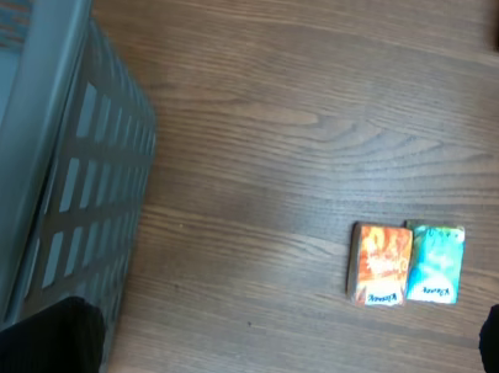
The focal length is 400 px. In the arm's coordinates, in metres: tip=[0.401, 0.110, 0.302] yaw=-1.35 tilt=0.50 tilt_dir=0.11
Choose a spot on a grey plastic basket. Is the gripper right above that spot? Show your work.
Grey plastic basket: at (24, 116)
Where the gripper would land: (267, 227)
Gap right in the image ≈ -0.075 m
Gap up in the image ≈ 0.054 m
Image right, in the arm's axes = (cos(yaw), sin(yaw)) = (cos(-1.35), sin(-1.35)) = (0.219, -0.976)
Image up, in the arm's axes = (-sin(yaw), cos(yaw)) = (0.976, 0.219)
Move = gap right × image right + gap up × image up = -0.075 × (0.219, -0.976) + 0.054 × (0.976, 0.219) = (0.036, 0.085) m
Goal = tip + move = (0.401, 0.110) + (0.036, 0.085) = (0.437, 0.195) m
Length of the move = √(0.036² + 0.085²) = 0.092 m
Lined up (within 0.02 m)? 0.092 ≥ 0.02, so no
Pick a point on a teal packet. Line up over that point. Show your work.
Teal packet: at (438, 251)
Where the gripper would land: (267, 227)
Gap right in the image ≈ 0.160 m
Gap up in the image ≈ -0.019 m
Image right, in the arm's axes = (cos(yaw), sin(yaw)) = (cos(-1.35), sin(-1.35)) = (0.219, -0.976)
Image up, in the arm's axes = (-sin(yaw), cos(yaw)) = (0.976, 0.219)
Move = gap right × image right + gap up × image up = 0.160 × (0.219, -0.976) + (-0.019) × (0.976, 0.219) = (0.016, -0.160) m
Goal = tip + move = (0.401, 0.110) + (0.016, -0.160) = (0.417, -0.050) m
Length of the move = √(0.016² + (-0.160)²) = 0.161 m
Lined up already (within 0.02 m)? 0.161 ≥ 0.02, so no
